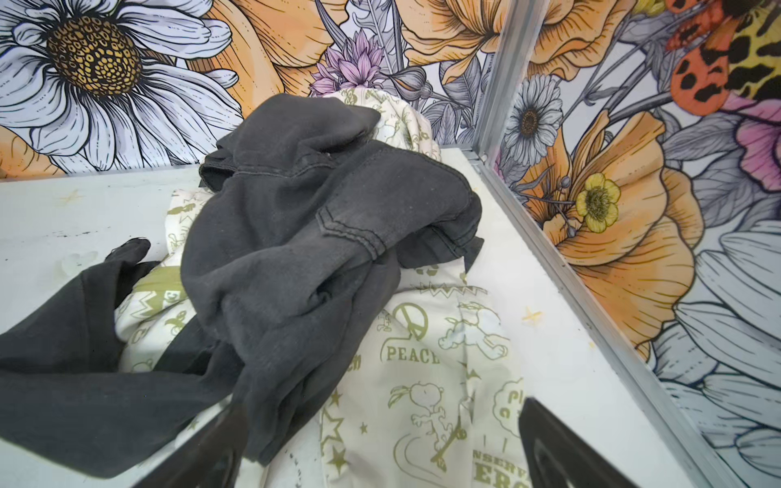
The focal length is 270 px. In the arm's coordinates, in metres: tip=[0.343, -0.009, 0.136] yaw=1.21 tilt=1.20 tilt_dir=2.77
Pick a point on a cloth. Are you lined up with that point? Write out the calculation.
Cloth: at (421, 410)
Spot straight below the gripper: (376, 467)
Error right in the picture ≈ 0.034 m
Error up in the picture ≈ 0.032 m
Picture right, in the arm's axes = (cos(yaw), sin(yaw)) = (cos(1.21), sin(1.21)) = (0.353, 0.936)
Picture up, in the arm's axes = (-sin(yaw), cos(yaw)) = (-0.936, 0.353)
Move = error right × picture right + error up × picture up = 0.034 × (0.353, 0.936) + 0.032 × (-0.936, 0.353) = (-0.018, 0.043) m
Target = tip + move = (0.343, -0.009) + (-0.018, 0.043) = (0.325, 0.034) m
Distance to move = √((-0.018)² + 0.043²) = 0.047 m
Lined up (within 0.02 m)? 0.047 ≥ 0.02, so no
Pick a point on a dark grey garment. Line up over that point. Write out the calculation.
Dark grey garment: at (329, 207)
Spot straight below the gripper: (376, 467)
Error right in the picture ≈ -0.033 m
Error up in the picture ≈ 0.121 m
Picture right, in the arm's axes = (cos(yaw), sin(yaw)) = (cos(1.21), sin(1.21)) = (0.353, 0.936)
Picture up, in the arm's axes = (-sin(yaw), cos(yaw)) = (-0.936, 0.353)
Move = error right × picture right + error up × picture up = -0.033 × (0.353, 0.936) + 0.121 × (-0.936, 0.353) = (-0.125, 0.012) m
Target = tip + move = (0.343, -0.009) + (-0.125, 0.012) = (0.218, 0.003) m
Distance to move = √((-0.125)² + 0.012²) = 0.126 m
Already lined up (within 0.02 m)? 0.126 ≥ 0.02, so no
